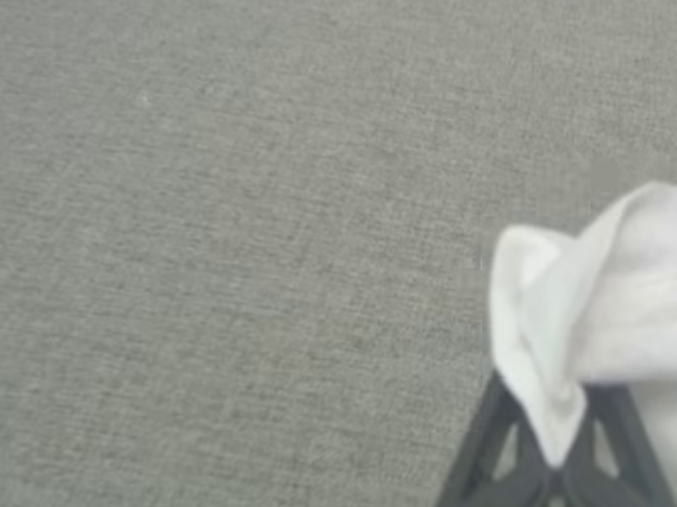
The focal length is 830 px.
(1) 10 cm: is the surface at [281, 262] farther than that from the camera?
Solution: Yep.
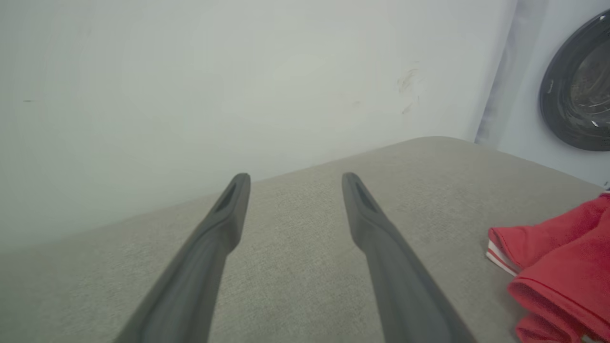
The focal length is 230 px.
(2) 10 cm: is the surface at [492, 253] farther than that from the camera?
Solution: Yep.
